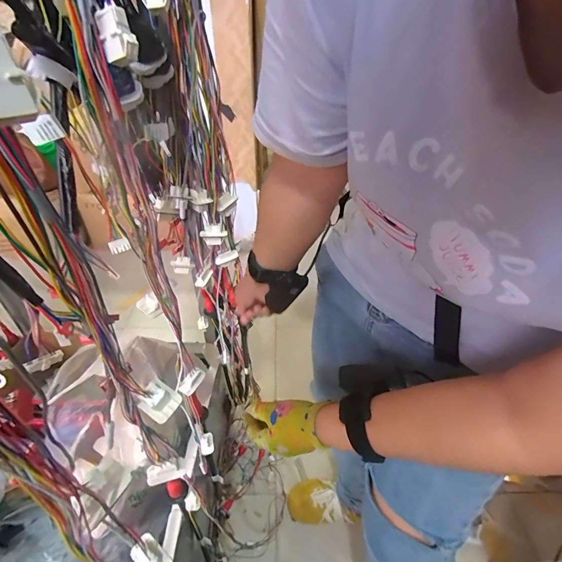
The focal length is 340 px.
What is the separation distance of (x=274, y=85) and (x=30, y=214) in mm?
201

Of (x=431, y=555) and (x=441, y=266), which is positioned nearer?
(x=441, y=266)

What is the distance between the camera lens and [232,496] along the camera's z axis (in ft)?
2.795

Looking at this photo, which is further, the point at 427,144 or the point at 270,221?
the point at 270,221

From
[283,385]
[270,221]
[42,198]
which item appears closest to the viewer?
[42,198]

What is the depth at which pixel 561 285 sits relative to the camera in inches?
7.50

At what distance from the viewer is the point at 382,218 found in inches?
10.24

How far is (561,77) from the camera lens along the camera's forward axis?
15.9 cm

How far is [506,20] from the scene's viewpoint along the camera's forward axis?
0.151 meters

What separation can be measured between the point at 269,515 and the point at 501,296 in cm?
84.6

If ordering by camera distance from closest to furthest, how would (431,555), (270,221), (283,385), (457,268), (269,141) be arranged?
(457,268) < (269,141) < (270,221) < (431,555) < (283,385)

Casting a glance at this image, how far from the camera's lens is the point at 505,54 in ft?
0.501

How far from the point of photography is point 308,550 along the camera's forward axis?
0.775 metres

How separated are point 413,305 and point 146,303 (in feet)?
1.011

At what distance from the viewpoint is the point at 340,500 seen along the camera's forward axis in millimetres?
773

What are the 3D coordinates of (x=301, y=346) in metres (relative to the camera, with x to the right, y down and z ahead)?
(0.071, 0.230, 1.169)

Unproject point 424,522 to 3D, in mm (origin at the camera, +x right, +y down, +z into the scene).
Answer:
(173, 292, 402)

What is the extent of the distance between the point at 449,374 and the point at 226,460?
2.292ft

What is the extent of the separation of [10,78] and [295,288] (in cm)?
33.5

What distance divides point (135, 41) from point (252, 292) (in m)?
0.332

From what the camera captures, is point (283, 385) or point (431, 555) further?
point (283, 385)

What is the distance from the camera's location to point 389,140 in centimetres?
21.8

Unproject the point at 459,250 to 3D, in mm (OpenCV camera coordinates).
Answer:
(124, -21, 234)
